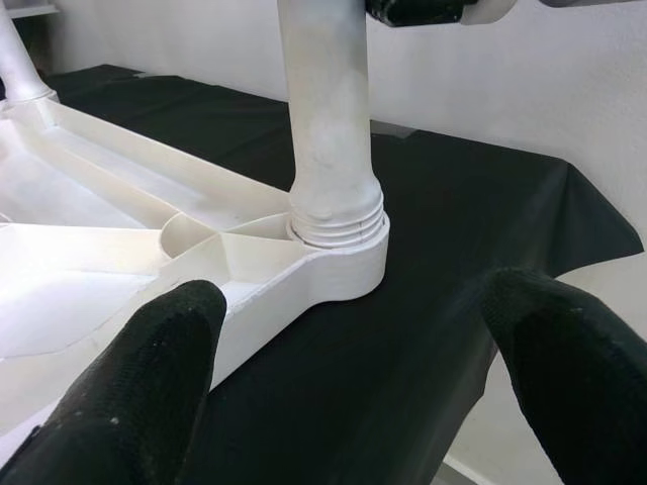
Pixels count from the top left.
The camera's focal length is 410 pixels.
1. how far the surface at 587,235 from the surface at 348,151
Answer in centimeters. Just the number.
30.2
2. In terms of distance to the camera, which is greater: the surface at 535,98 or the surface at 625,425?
surface at 535,98
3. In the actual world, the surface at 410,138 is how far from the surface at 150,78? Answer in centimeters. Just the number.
57.6
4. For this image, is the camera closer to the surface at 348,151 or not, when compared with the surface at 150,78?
Yes.
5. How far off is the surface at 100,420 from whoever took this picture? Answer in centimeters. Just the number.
5.6
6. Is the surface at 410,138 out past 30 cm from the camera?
Yes.
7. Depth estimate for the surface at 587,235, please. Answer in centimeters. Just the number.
39.1
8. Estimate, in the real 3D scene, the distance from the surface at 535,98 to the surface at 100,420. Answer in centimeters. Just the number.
44.1
